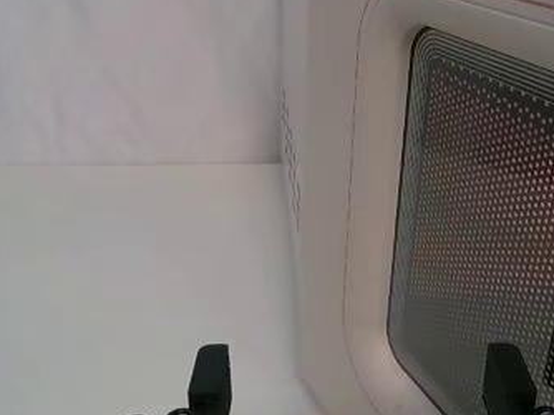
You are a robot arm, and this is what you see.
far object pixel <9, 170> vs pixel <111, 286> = pixel <9, 170>
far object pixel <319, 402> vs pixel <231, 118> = pixel <231, 118>
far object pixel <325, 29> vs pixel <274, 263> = pixel <274, 263>
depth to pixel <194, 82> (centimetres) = 54.8
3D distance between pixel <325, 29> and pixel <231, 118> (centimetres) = 34.1
